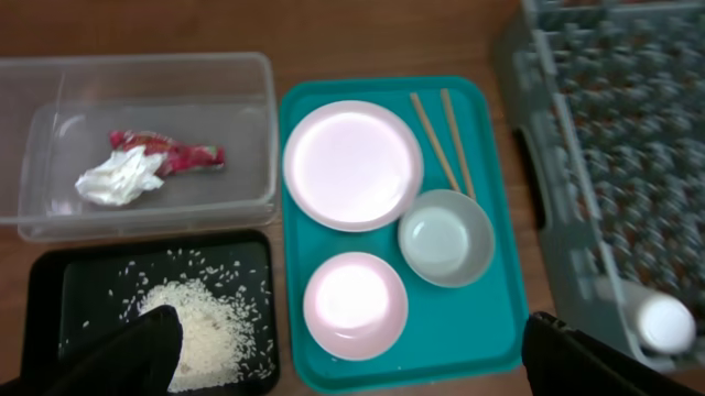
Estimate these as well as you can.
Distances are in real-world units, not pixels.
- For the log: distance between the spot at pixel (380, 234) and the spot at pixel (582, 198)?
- About 9.9 inches.
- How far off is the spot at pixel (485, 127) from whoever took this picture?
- About 20.6 inches.
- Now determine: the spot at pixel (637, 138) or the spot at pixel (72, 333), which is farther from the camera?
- The spot at pixel (637, 138).
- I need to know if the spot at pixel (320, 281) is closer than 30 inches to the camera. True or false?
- True.
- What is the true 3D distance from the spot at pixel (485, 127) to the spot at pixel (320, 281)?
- About 12.8 inches.
